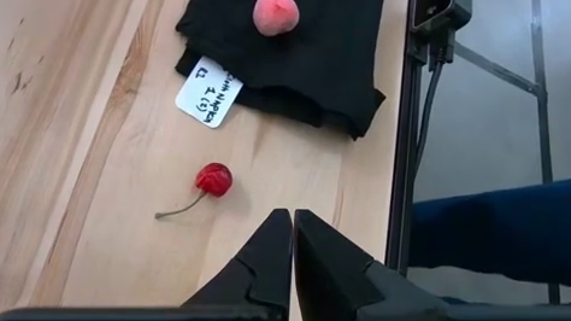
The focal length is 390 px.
| the white tag width across | 4 cm. |
| depth reading for the black cloth seen at 304,69 | 29 cm. |
| lens-to-white tag distance | 28 cm. |
